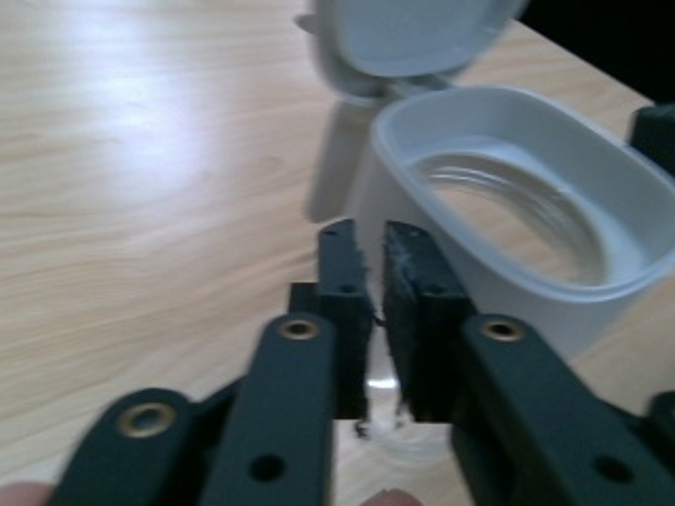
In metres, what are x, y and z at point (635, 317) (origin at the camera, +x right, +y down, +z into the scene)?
(0.154, 0.033, 0.239)

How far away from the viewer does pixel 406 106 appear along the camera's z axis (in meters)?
0.126

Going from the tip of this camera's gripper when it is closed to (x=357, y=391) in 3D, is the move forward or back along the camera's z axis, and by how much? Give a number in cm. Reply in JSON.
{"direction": "back", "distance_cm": 3.2}

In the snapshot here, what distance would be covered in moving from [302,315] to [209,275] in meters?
0.134

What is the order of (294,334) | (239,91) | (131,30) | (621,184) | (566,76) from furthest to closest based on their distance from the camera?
(566,76) → (131,30) → (239,91) → (621,184) → (294,334)

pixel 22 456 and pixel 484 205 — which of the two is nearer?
pixel 22 456

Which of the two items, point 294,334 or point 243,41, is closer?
point 294,334

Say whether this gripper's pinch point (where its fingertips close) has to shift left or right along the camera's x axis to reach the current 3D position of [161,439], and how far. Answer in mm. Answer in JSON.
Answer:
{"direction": "left", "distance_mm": 28}

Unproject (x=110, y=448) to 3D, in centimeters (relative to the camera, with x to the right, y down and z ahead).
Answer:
(-2.8, 2.4, 5.5)

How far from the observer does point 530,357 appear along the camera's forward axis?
0.216 ft

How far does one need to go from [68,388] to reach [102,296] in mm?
40

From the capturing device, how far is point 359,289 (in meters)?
0.081

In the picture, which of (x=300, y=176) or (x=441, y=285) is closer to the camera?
(x=441, y=285)

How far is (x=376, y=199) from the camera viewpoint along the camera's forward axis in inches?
4.55

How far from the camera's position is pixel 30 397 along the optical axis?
0.501 ft

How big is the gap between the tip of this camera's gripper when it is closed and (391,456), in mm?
83

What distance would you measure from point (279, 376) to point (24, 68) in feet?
1.027

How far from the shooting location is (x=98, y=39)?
12.50 inches

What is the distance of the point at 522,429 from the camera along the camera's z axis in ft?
0.177

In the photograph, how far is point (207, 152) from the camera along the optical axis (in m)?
0.258

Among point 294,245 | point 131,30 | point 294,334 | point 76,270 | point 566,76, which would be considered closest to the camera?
point 294,334

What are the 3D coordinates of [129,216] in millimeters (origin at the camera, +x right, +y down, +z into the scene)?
(-99, -18, 215)

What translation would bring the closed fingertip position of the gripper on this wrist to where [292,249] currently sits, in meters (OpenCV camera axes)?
(-0.029, -0.009, 0.108)

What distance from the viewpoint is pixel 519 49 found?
46.5cm

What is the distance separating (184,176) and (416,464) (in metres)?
0.178

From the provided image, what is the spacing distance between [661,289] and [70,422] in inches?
11.54

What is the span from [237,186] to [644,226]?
0.182m
